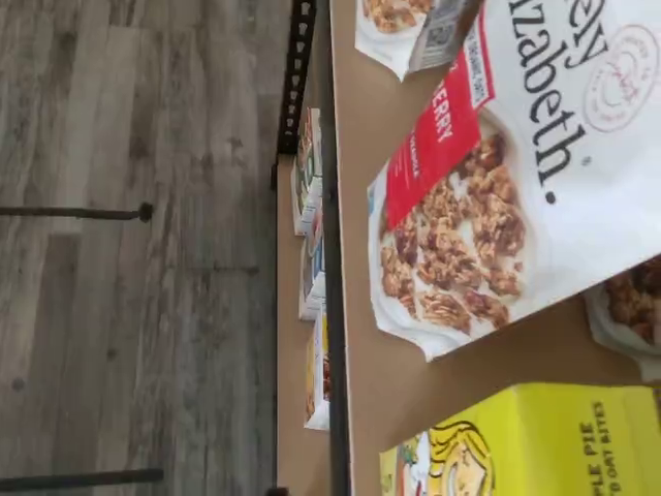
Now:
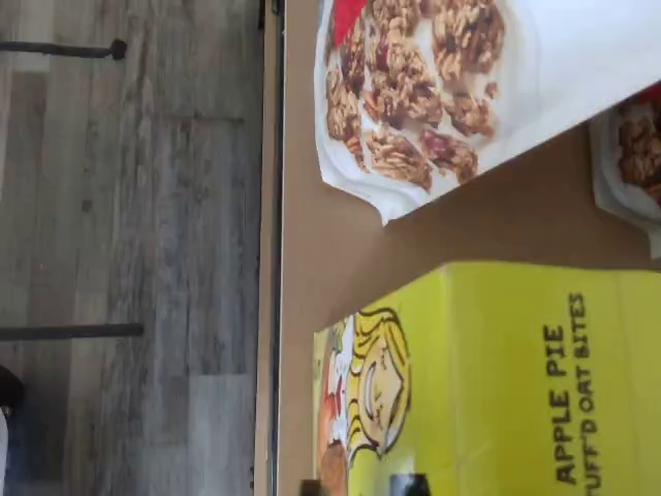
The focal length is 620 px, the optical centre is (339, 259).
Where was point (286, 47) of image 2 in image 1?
[342, 226]
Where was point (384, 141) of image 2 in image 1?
[434, 298]
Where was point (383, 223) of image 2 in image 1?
[427, 360]
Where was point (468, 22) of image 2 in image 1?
[498, 224]
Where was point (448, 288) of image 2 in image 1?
[517, 400]
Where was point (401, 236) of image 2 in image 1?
[442, 370]
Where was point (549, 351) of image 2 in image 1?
[585, 439]
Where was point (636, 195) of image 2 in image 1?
[624, 332]
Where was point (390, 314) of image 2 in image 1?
[467, 425]
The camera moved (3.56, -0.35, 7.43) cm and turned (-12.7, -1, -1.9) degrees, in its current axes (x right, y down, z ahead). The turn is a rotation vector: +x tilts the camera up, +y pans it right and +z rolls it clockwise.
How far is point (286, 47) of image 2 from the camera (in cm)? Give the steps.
Same point in image 1: (342, 226)
Lens distortion: small
Without the rotation = (342, 226) rotated by (12.7, 1, 1.9) degrees = (357, 84)
Parallax in x = 357 − 286 = 71 px
Pixels from centre = 357 − 339 = 18 px
Depth = (focal length × move right − pixels from centre × move ahead) ÷ parallax = (620 × 3.56 − 18 × 7.43) ÷ 71 = (2207.2 − 133.74) ÷ 71 = 2073.46 ÷ 71 = 29.2 cm
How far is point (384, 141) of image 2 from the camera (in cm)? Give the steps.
Same point in image 1: (434, 298)
Lens distortion: small
Without the rotation = (434, 298) rotated by (12.7, 1, 1.9) degrees = (447, 163)
Parallax in x = 447 − 384 = 63 px
Pixels from centre = 447 − 339 = 108 px
Depth = (focal length × move right − pixels from centre × move ahead) ÷ parallax = (620 × 3.56 − 108 × 7.43) ÷ 63 = (2207.2 − 802.44) ÷ 63 = 1404.76 ÷ 63 = 22.3 cm
